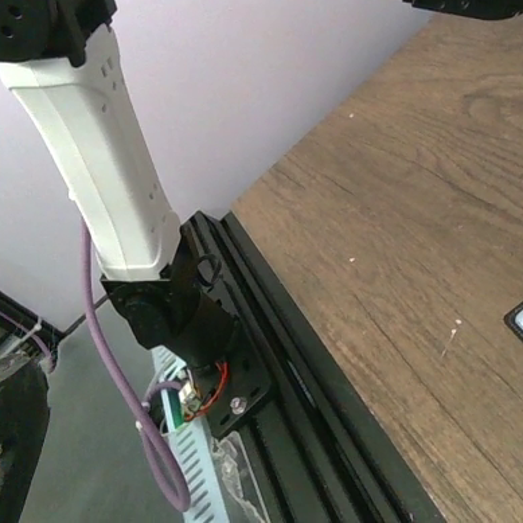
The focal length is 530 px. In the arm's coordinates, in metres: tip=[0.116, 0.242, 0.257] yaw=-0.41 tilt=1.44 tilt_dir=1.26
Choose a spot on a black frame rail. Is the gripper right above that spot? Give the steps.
Black frame rail: at (297, 417)
Spot straight below the gripper: below the image
Error right in the image ≈ -0.168 m
Error up in the image ≈ 0.184 m
Image right, in the arm's axes = (cos(yaw), sin(yaw)) = (cos(-0.41), sin(-0.41)) = (0.917, -0.399)
Image up, in the arm's axes = (-sin(yaw), cos(yaw)) = (0.399, 0.917)
Move = error right × image right + error up × image up = -0.168 × (0.917, -0.399) + 0.184 × (0.399, 0.917) = (-0.081, 0.236) m
Target = tip + move = (0.116, 0.242) + (-0.081, 0.236) = (0.035, 0.478) m
Distance to move = √((-0.081)² + 0.236²) = 0.250 m
Lined up (within 0.02 m)? 0.250 ≥ 0.02, so no
